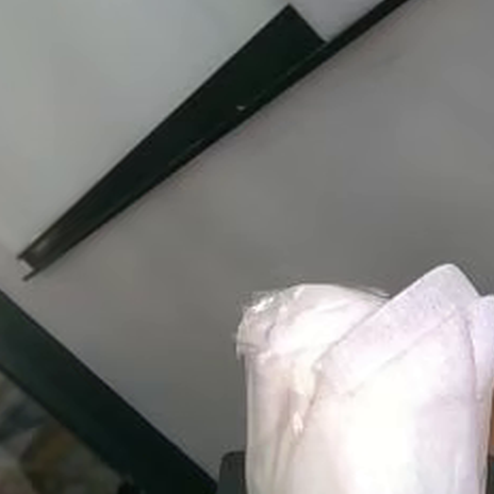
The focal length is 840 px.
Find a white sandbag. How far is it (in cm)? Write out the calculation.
Position in the image: (369, 386)
Edges: (247, 464), (485, 451)
Size in the image = √((485 - 247)² + (464 - 451)²) = 238 px
Real size ≈ 3.9 cm
Distance = focal length × real size / size in the image = 840 × 3.9 / 238 = 13.8 cm
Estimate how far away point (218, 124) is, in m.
0.932
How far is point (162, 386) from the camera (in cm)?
197.6
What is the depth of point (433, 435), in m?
0.132
